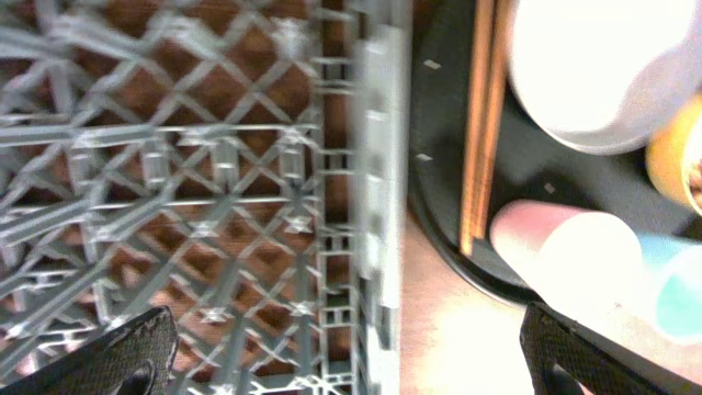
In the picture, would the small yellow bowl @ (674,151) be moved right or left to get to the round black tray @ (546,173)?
Left
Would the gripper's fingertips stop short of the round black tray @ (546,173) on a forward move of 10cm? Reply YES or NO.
YES
